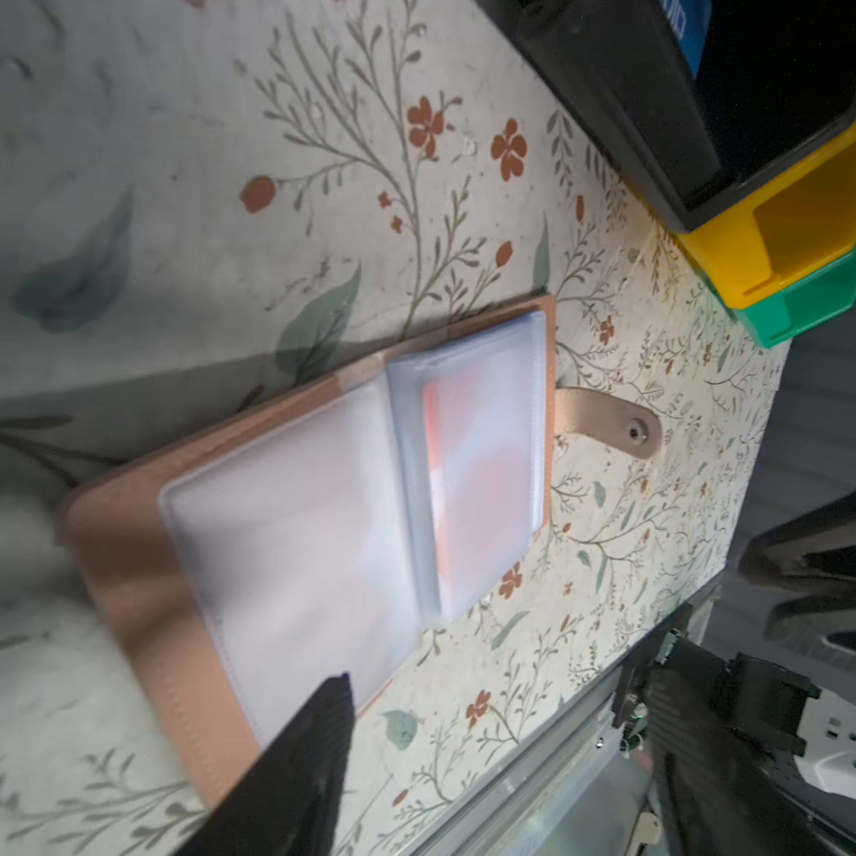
Q1. Is 40 centimetres more than the distance from the fingertips to the yellow bin located at x=797, y=230? Write 1 for yes and 0 for no.
A1. 1

Q2. Is 8 centimetres more than the distance from the fingertips to the black bin located at x=620, y=110? Write 1 for yes and 0 for no.
A2. 0

